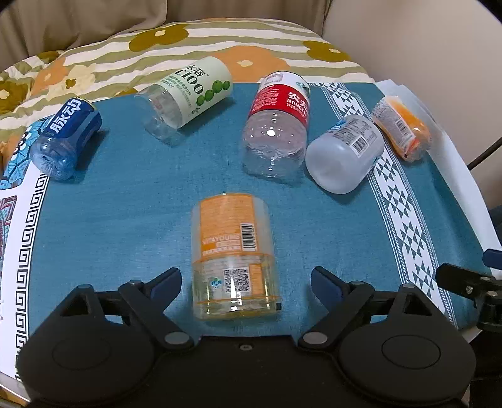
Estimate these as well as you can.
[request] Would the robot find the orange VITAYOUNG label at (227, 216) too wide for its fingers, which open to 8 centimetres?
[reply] No.
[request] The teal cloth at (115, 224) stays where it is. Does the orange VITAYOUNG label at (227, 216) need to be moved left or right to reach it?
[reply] Left.
